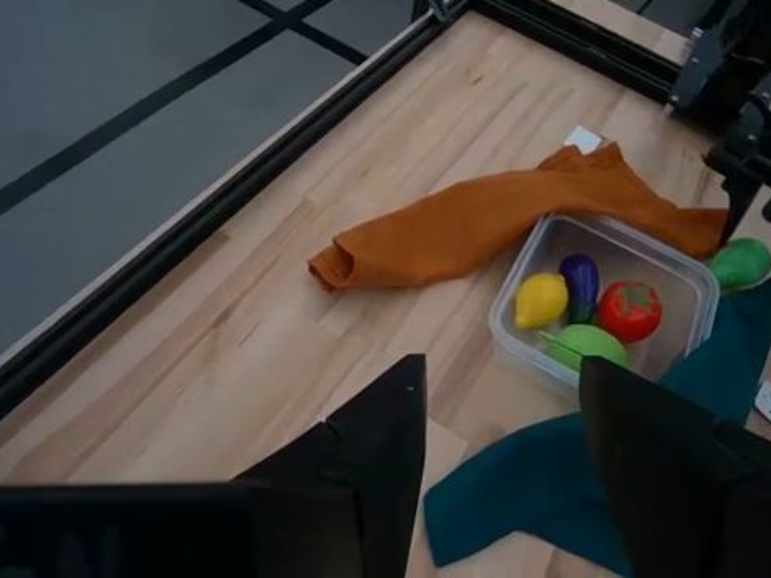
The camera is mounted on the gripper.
How broad is the red tomato @ 632,304? Round it. Tell me briefly.
Answer:
Just about 5 cm.
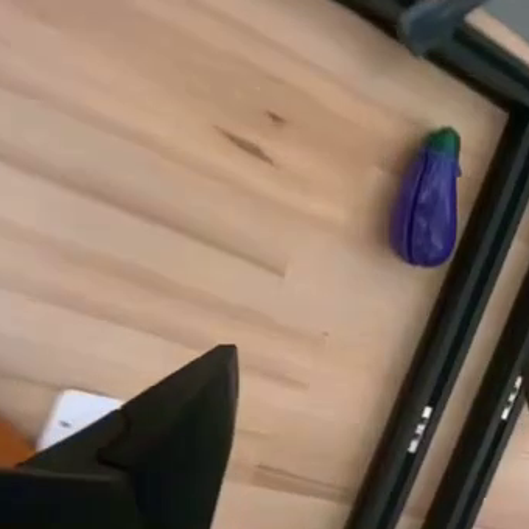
How broad is the purple eggplant @ 425,220? Round it. Tell me briefly.
Answer:
Just about 3 cm.
